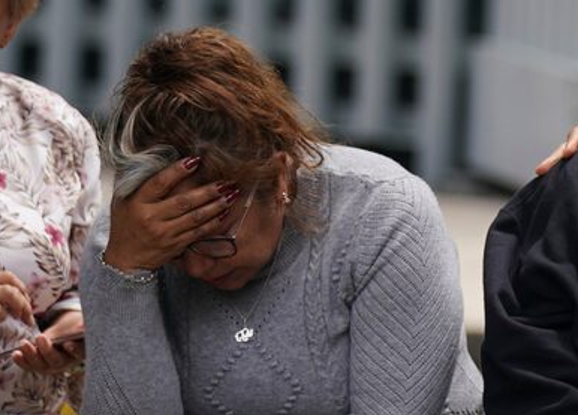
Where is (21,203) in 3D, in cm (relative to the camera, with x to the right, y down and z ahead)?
(-44, -1, 679)

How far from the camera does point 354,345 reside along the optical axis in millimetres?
6013

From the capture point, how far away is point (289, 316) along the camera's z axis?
6.10 meters

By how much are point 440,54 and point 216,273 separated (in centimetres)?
833

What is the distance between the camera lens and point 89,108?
50.5 feet

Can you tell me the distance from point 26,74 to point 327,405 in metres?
9.81

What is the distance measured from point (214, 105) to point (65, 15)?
9261 mm

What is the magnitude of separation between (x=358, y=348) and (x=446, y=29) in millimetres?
8390

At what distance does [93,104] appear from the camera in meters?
15.5

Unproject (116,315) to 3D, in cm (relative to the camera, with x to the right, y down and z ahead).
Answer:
(-25, 16, 606)

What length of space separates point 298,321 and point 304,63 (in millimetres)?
8496

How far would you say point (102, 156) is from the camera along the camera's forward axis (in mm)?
6520

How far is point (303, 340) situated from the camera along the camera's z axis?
610cm

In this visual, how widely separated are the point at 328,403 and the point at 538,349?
33cm

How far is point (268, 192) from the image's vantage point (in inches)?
237

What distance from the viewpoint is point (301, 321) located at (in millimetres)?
6100

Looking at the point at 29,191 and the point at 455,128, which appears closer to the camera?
the point at 29,191

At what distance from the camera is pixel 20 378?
666cm

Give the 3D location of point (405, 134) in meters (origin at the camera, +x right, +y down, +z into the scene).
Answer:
(0.41, -0.26, 14.71)

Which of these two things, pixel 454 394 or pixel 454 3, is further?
pixel 454 3

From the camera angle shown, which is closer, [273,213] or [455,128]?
[273,213]
